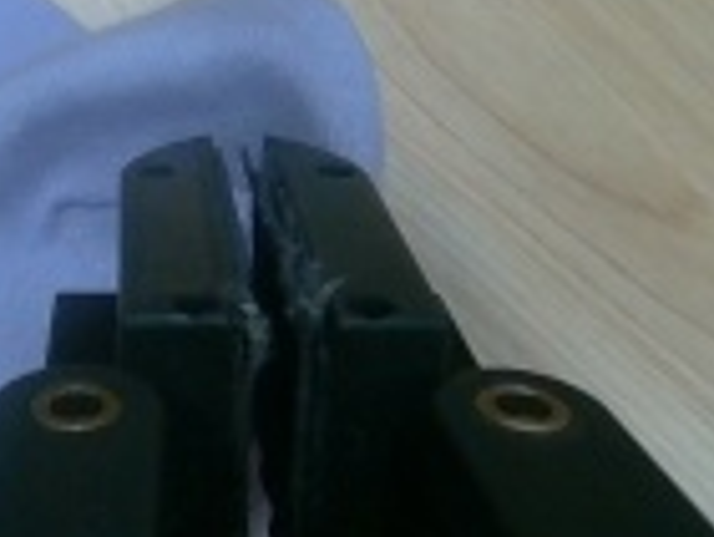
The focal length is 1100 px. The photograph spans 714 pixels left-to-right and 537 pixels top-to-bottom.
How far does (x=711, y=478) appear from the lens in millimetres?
187

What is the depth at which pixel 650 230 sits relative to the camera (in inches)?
7.75

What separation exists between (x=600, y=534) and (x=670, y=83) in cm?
15.5

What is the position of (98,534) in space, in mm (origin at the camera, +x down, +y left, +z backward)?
(15, 14, -60)

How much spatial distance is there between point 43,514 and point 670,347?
147mm

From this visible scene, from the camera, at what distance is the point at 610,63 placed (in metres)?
0.205

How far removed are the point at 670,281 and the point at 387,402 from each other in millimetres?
126

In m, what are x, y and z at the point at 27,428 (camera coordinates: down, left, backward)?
(0.010, 0.021, -0.067)

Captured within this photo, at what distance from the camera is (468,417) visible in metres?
0.074

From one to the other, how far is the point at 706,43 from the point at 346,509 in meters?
0.156

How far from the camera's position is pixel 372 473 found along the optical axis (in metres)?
0.080

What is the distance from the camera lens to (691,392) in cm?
19.0

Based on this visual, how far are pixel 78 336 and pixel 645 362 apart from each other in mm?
125

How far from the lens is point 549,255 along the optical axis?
0.626 feet

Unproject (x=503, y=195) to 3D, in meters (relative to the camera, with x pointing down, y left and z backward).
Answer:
(-0.012, -0.023, -0.192)

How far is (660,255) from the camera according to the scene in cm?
19.6

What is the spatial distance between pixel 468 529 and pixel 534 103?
139 millimetres

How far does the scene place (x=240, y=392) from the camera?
0.255ft
